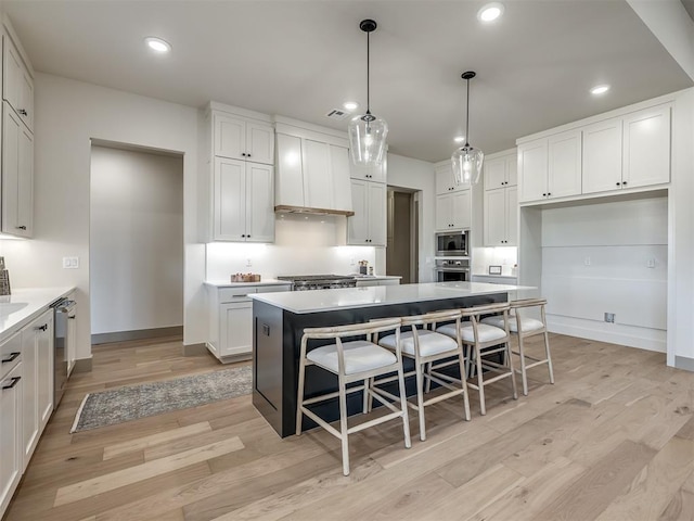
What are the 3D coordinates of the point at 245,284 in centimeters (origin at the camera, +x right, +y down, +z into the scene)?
(-116, 28, 399)

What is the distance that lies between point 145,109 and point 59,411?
3.17 metres

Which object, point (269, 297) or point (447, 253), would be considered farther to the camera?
point (447, 253)

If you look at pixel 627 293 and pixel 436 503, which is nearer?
pixel 436 503

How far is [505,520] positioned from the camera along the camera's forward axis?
159 centimetres

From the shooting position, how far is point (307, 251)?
508cm

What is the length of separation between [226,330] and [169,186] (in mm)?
2667

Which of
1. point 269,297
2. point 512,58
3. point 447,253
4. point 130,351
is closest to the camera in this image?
point 269,297

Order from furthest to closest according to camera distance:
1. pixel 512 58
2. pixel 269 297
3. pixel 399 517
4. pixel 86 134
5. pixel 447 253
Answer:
1. pixel 447 253
2. pixel 86 134
3. pixel 512 58
4. pixel 269 297
5. pixel 399 517

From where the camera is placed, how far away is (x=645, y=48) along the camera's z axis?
297 centimetres

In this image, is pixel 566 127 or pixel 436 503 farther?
pixel 566 127

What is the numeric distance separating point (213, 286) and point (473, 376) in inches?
116

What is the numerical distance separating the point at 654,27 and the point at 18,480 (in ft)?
16.8

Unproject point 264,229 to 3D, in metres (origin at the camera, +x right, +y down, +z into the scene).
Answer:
(-1.05, -0.39, 4.43)

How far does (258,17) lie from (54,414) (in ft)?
11.0

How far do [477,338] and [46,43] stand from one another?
14.3ft

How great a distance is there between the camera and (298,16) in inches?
103

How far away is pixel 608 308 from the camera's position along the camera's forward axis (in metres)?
4.82

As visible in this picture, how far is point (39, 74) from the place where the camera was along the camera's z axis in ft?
11.4

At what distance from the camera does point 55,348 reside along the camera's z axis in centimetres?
256

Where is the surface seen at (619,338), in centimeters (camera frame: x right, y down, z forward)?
(367, 104, 469)

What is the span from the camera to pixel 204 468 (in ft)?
6.53

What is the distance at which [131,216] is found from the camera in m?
4.96
